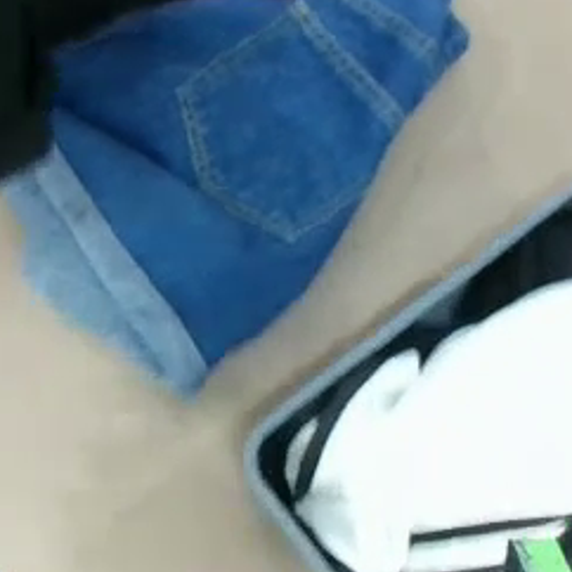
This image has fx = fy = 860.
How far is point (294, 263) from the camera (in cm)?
51.7
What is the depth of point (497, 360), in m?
0.430
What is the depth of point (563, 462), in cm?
41.3
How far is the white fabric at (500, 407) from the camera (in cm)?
44.3
